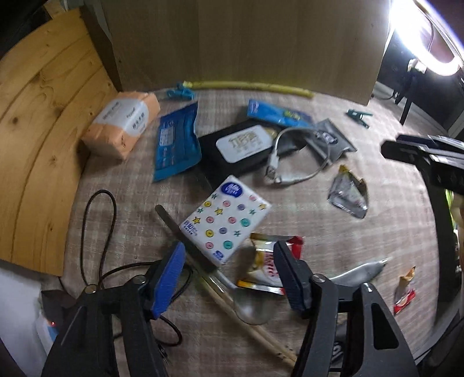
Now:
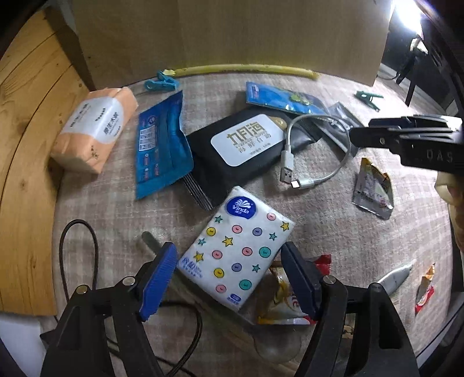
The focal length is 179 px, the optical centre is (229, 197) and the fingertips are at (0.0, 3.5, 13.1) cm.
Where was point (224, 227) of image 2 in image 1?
[217, 201]
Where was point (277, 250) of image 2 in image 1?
[256, 223]
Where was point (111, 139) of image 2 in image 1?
[137, 133]
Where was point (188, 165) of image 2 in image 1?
[196, 158]
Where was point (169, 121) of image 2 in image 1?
[185, 125]
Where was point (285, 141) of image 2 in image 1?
[273, 147]
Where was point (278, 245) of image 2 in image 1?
[257, 219]
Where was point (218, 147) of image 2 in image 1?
[221, 148]
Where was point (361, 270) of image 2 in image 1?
[333, 257]
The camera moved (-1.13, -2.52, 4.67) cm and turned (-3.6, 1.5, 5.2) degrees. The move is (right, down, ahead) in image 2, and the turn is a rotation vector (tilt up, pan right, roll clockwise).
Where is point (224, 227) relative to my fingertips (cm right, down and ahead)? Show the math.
In image 1: (217, 201)
Lens distortion: small
With the camera's turn undone = (217, 201) rotated by (3.6, -1.5, -5.2) degrees = (212, 191)
Disparity in y = 191 - 227 = -36 px
Pixels from centre = 191 - 197 = -6 px
Depth = (focal length × move down - pixels from centre × move ahead) / disparity = (179 × (-2.52) - (-6) × 4.67) / (-36) = (-451.08 - (-28.02)) / (-36) = -423.06 / (-36) = 11.8 cm
Right of the camera = (x - centre x) × depth / focal length = (224 - 229) × 11.8 / 179 = -0.3 cm
Down from the camera = (y - centre y) × depth / focal length = (227 - 197) × 11.8 / 179 = 2.0 cm
Offset = (right, down, depth) - fingertips = (-0.3, 2.0, 11.8) - (0.0, 3.5, 13.1) = (-0.3, -1.5, -1.3) cm
Between the fingers? maybe
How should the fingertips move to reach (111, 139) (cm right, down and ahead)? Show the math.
In image 1: (137, 133)
Lens distortion: too large to triangulate
Depth by eye ≈ 16.2 cm
Right of the camera ≈ -13.4 cm
Down from the camera ≈ -6.5 cm
Offset = (right, down, depth) - fingertips = (-13.4, -6.5, 16.2) - (0.0, 3.5, 13.1) = (-13.4, -10.0, 3.1) cm
Between the fingers? no
